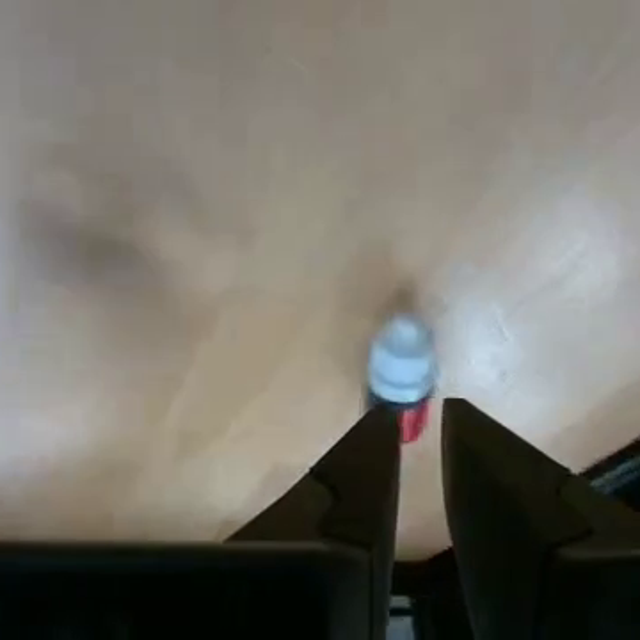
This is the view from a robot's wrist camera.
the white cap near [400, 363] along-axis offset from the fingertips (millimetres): 41
